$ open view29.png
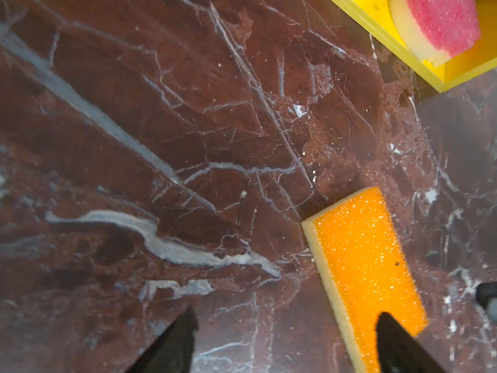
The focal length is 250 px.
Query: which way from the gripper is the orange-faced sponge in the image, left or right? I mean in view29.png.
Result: right
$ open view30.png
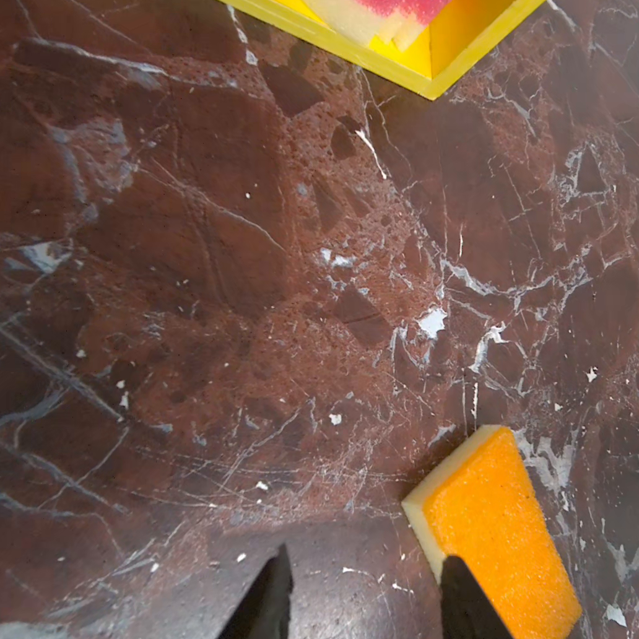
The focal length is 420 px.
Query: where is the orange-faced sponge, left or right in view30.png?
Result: right
